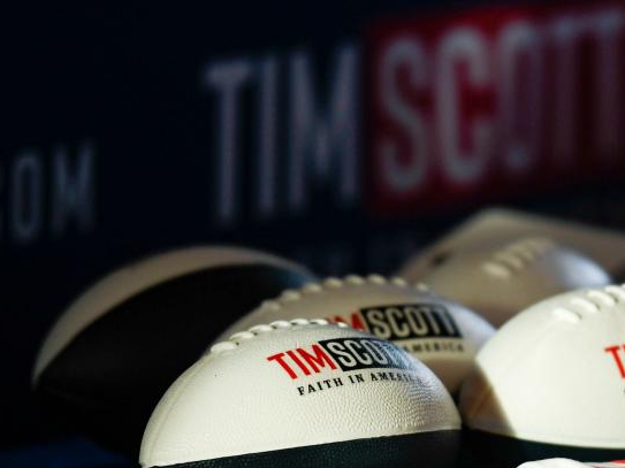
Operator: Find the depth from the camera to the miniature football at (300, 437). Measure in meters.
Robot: 1.22
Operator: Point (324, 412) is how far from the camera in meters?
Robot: 1.22
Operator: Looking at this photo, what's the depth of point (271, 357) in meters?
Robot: 1.24
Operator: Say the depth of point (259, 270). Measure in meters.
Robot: 1.49
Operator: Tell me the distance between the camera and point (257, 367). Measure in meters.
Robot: 1.24
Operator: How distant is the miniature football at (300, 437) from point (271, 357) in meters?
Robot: 0.05
